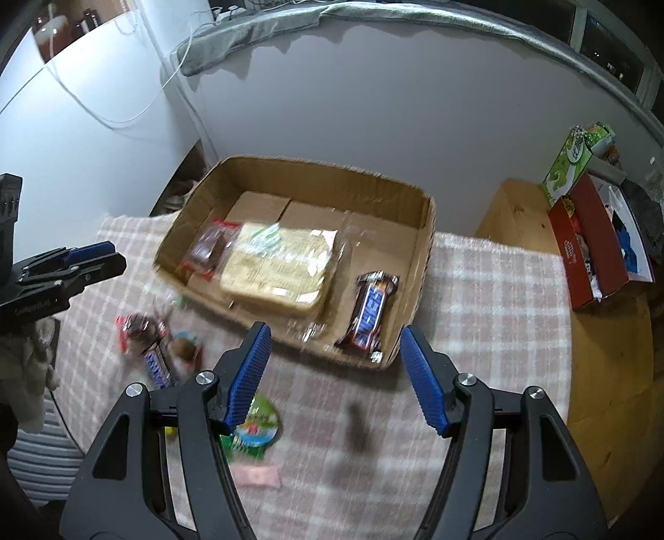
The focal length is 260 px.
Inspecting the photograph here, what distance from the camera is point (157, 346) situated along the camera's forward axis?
0.764 ft

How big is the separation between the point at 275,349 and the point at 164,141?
672 mm

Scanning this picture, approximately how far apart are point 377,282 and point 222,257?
0.164m

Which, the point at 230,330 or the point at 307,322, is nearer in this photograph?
the point at 307,322

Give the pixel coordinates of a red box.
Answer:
(577, 251)

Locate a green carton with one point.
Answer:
(572, 165)

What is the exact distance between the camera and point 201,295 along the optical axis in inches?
10.49

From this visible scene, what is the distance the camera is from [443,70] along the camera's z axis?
0.405 m

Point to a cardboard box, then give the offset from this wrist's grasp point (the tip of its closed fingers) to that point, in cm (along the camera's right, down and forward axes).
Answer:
[316,174], offset (-2.0, -13.3, 13.9)

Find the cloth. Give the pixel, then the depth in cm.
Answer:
(477,332), 21.9 cm

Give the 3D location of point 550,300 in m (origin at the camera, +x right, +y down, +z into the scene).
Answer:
(0.253, 0.044, 0.216)

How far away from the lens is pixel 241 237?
0.256 meters

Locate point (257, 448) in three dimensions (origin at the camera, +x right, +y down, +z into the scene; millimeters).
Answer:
(-72, 175, 186)

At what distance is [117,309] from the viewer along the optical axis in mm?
278

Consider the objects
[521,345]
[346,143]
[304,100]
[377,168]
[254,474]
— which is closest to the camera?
[254,474]

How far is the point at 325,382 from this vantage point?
0.218 m

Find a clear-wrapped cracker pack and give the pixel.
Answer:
[278, 270]

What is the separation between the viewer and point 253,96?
0.548 metres

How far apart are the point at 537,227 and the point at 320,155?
0.661m

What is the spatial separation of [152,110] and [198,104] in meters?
0.148

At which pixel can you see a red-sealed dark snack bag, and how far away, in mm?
(209,249), 256 mm

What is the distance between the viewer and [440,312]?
235mm

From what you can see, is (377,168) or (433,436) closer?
(433,436)
